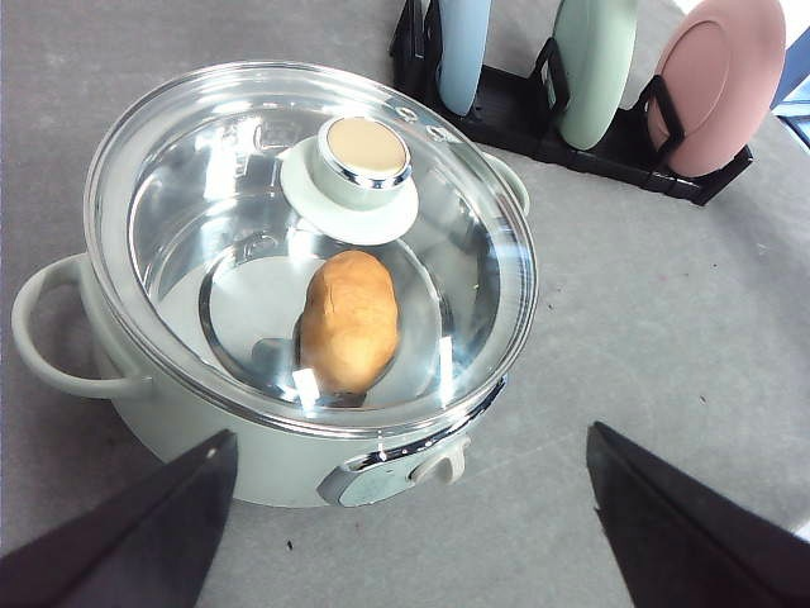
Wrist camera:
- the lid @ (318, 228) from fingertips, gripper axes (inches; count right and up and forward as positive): (-1.8, 0.4, 6.5)
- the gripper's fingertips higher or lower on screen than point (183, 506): higher
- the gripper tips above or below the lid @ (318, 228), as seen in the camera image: below
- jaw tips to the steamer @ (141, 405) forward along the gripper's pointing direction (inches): 5.7
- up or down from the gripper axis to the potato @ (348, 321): down
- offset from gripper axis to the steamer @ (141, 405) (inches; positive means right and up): (-5.4, -3.0)
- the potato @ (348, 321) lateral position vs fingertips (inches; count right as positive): -1.5
